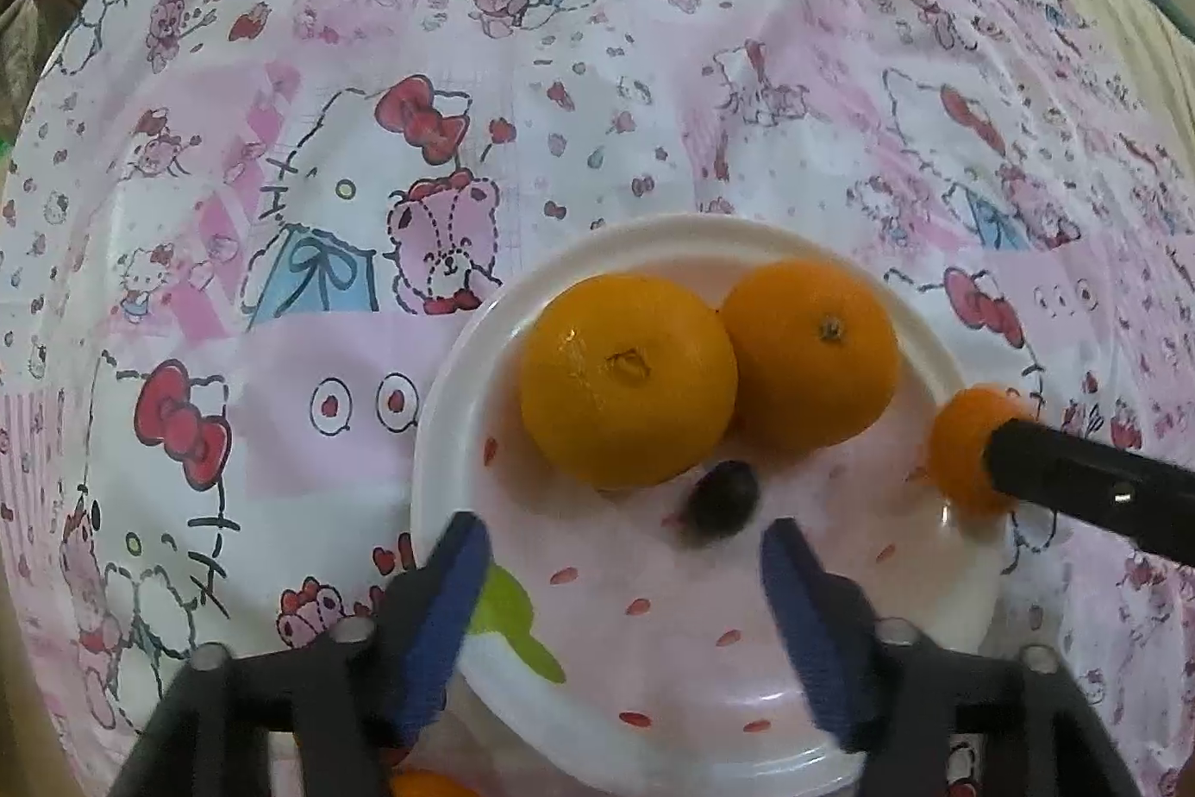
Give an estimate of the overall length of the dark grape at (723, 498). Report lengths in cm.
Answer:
around 3.2 cm
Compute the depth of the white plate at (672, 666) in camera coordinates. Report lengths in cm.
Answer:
around 14.8 cm
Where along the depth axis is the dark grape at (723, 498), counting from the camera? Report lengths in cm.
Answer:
around 16.3 cm
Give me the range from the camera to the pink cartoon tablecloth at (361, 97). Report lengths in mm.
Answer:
around 200 mm
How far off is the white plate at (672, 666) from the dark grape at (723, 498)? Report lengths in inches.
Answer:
around 2.2 in
